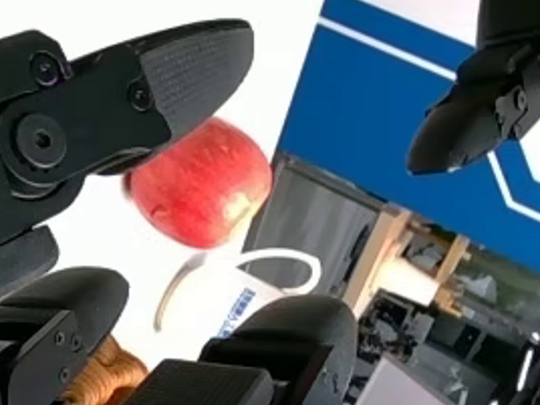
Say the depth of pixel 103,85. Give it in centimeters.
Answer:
9.3cm.
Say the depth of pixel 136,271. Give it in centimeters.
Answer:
50.0cm.
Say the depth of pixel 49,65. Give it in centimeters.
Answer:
9.0cm.
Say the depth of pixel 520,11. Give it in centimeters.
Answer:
32.8cm.
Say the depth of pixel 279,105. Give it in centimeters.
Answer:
61.8cm.
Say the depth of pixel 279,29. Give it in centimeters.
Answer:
53.5cm.
